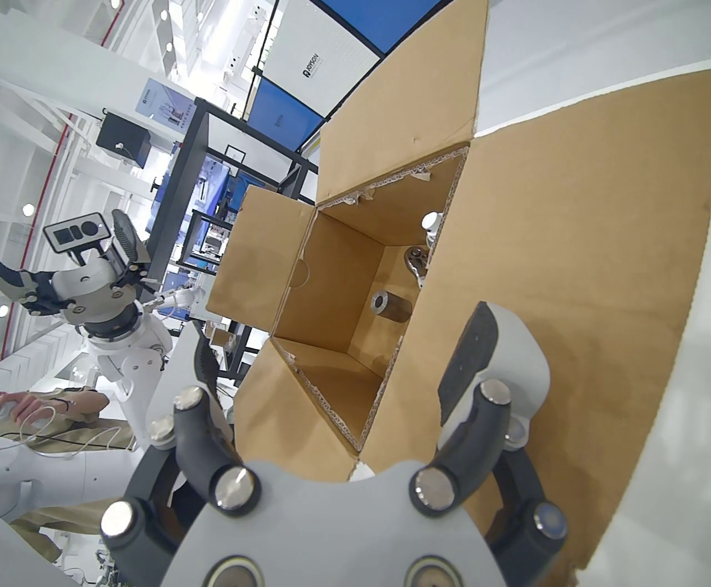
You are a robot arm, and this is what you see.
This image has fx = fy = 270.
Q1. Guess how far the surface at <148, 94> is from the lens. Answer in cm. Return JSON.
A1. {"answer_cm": 280.4}

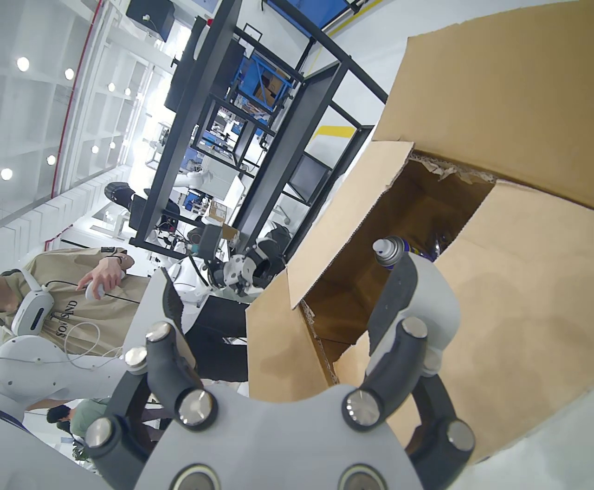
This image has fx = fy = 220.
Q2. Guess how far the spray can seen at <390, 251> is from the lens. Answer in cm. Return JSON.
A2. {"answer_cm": 27.0}

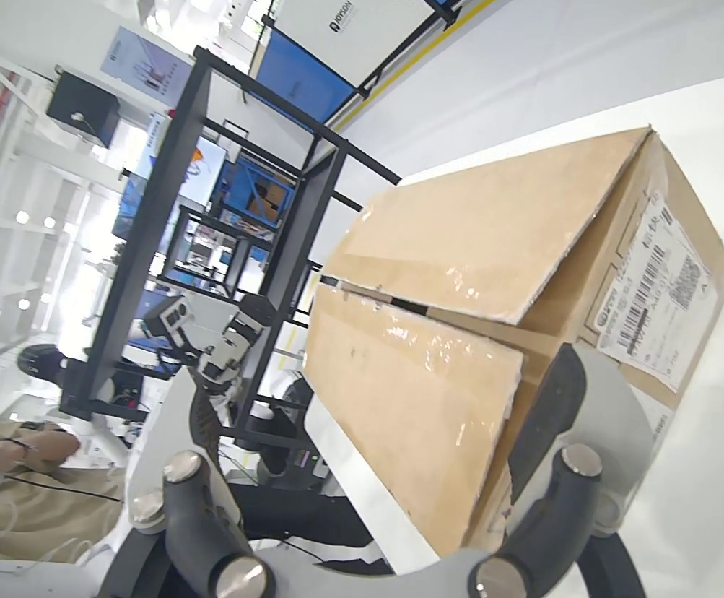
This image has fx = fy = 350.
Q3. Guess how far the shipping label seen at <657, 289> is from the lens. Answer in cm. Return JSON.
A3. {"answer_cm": 18.0}

